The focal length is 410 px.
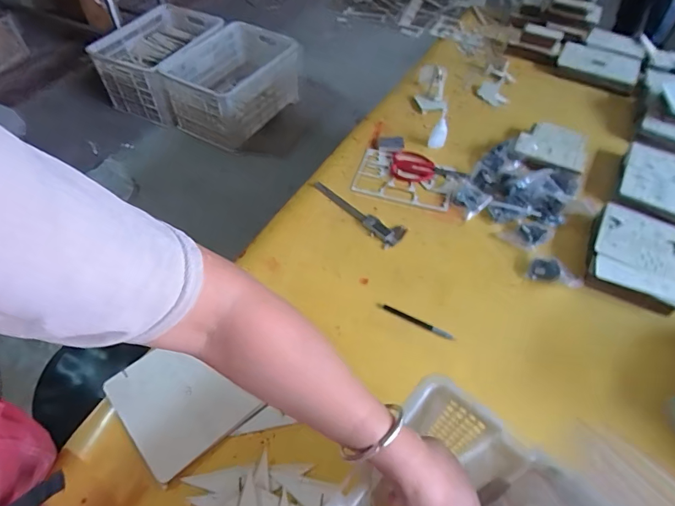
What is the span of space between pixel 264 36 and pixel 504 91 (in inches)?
62.12

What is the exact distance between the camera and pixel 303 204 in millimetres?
876

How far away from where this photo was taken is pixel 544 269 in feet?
2.500

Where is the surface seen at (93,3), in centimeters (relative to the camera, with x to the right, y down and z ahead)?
(-133.5, -137.1, 226.3)

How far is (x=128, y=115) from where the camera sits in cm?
231.1

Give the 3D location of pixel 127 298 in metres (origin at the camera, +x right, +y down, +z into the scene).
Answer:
(-0.128, 0.028, 0.251)

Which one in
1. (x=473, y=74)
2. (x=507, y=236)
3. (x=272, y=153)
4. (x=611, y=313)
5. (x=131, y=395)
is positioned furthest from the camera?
(x=272, y=153)

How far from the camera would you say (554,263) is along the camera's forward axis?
756mm

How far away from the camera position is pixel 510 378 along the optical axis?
648 millimetres

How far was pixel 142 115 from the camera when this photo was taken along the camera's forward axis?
7.387ft

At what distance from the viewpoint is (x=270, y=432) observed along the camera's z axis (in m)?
0.591

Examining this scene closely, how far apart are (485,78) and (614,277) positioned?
0.720 meters

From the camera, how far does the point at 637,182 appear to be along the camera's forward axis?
873mm

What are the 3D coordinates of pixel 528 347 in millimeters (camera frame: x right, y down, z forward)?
(312, 154, 675)

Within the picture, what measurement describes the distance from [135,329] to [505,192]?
0.792 m

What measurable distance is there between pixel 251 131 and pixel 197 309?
1872 mm

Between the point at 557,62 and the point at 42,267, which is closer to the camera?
the point at 42,267

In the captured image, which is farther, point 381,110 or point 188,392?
point 381,110

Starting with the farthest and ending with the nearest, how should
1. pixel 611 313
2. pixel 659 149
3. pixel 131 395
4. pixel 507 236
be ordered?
pixel 659 149 > pixel 507 236 > pixel 611 313 > pixel 131 395

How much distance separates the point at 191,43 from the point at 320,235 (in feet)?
7.141

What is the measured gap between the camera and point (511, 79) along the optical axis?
3.801 feet

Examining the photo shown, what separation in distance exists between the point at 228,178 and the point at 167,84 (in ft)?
1.782
